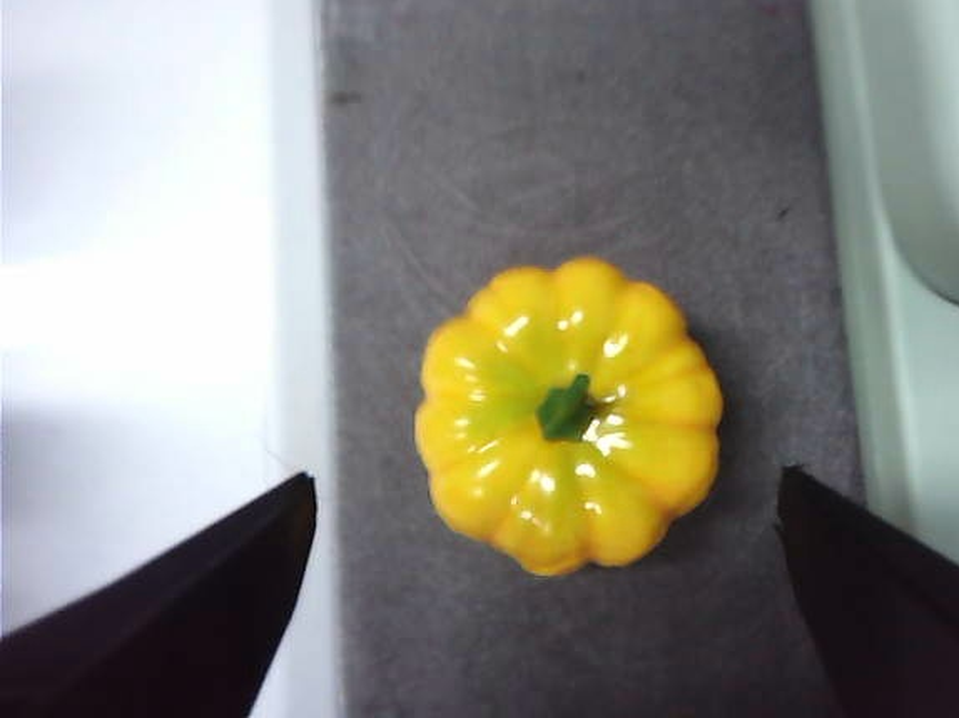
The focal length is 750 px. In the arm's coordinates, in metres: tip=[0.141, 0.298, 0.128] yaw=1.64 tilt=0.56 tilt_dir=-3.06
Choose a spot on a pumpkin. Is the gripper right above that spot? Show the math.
Pumpkin: pixel (568, 411)
Where the gripper would land: (550, 485)
Error right in the image: about 0.004 m
Error up in the image: about 0.016 m
Image right, in the arm's axes = (cos(yaw), sin(yaw)) = (cos(1.64), sin(1.64)) = (-0.069, 0.998)
Image up, in the arm's axes = (-sin(yaw), cos(yaw)) = (-0.998, -0.069)
Move = error right * image right + error up * image up = 0.004 * (-0.069, 0.998) + 0.016 * (-0.998, -0.069) = (-0.016, 0.003) m
New position = tip + move = (0.141, 0.298) + (-0.016, 0.003) = (0.125, 0.301) m
Length of the move = sqrt((-0.016)^2 + 0.003^2) = 0.016 m
Lined up (within 0.02 m)? 0.016 < 0.02, so yes
